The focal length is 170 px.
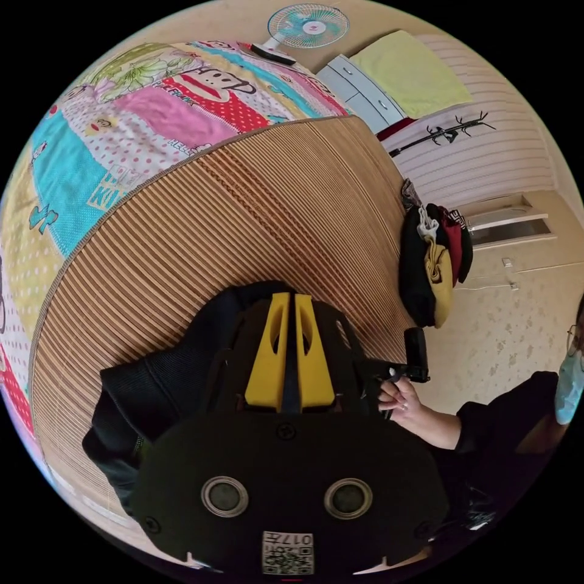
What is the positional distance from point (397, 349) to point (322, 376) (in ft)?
1.603

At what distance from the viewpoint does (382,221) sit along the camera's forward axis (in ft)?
1.512

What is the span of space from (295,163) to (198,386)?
380 mm

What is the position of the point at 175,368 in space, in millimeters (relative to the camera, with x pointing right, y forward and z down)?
(-102, 119, 60)

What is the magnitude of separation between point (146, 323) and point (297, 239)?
228 mm

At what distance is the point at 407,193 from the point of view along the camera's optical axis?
639 millimetres

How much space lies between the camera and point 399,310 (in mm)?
466

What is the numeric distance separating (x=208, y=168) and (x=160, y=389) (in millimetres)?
269

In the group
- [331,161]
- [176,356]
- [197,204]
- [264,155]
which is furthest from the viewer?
[331,161]

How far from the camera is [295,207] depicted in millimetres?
259

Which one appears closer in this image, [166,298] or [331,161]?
[166,298]

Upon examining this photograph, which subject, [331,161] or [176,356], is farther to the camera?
[331,161]

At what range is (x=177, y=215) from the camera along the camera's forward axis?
0.156 m

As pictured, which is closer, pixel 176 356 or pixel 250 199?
pixel 176 356

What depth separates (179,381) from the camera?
11.9 cm

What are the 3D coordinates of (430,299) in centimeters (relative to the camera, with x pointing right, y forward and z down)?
(41.5, 42.4, 0.2)

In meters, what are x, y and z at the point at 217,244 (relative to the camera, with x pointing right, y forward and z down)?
(-0.090, 0.183, -0.064)

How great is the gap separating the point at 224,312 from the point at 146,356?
87 mm

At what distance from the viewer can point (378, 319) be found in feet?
1.248

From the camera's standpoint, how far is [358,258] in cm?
34.9

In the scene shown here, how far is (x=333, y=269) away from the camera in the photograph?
296 millimetres

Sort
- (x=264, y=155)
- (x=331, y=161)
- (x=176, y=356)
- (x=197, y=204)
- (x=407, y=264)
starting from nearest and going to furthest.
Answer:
(x=176, y=356), (x=197, y=204), (x=264, y=155), (x=331, y=161), (x=407, y=264)

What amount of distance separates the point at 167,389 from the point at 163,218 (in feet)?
0.574
